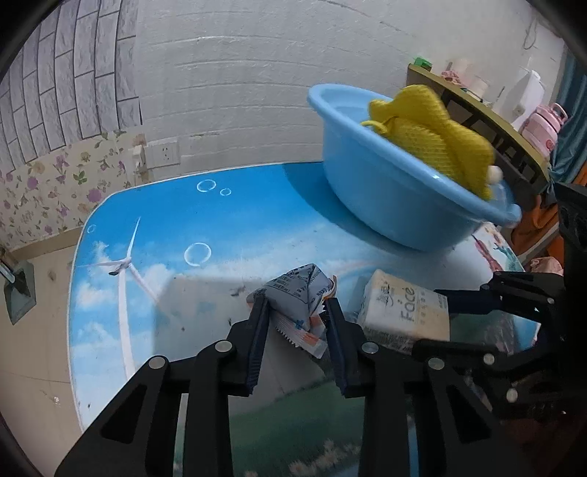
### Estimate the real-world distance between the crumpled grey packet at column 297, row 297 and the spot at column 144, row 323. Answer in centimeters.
roughly 10.2 centimetres

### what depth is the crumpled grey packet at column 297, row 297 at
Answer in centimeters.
roughly 11.6 centimetres

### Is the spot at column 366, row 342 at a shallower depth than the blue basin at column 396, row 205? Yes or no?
yes

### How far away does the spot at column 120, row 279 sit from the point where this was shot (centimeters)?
roughly 13.0 centimetres

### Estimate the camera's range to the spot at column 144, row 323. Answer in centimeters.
roughly 11.7 centimetres

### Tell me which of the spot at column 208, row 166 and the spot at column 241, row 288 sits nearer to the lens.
the spot at column 241, row 288

